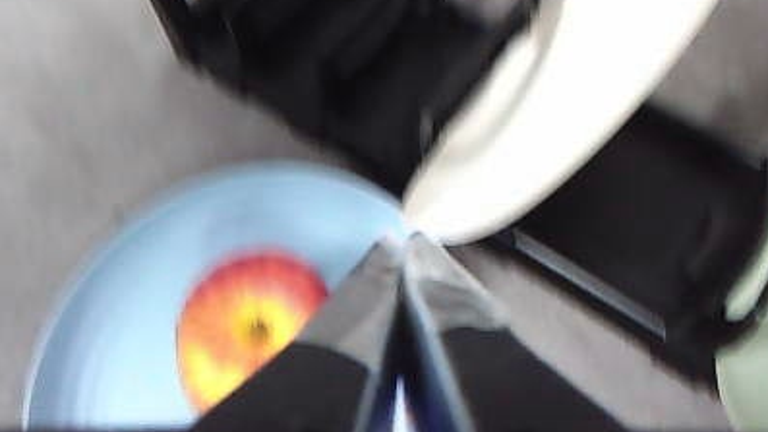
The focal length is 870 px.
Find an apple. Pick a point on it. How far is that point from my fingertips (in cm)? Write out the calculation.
Where the fingertips would meet: pixel (401, 260), depth ≈ 13.4 cm
Apple: pixel (260, 297), depth ≈ 35.9 cm
Ahead = object depth - fingertip depth = 35.9 - 13.4 = 22.5 cm
Right of the fingertips ≈ -5.8 cm
Down from the fingertips ≈ 5.8 cm
Straight-line distance = √(ahead² + right² + down²) = √(22.5² + (-5.8)² + 5.8²) = 23.9 cm
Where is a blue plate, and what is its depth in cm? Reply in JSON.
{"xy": [105, 357], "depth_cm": 40.2}
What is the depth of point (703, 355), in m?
0.37
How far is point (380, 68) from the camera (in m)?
0.47
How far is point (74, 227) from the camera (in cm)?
44.8
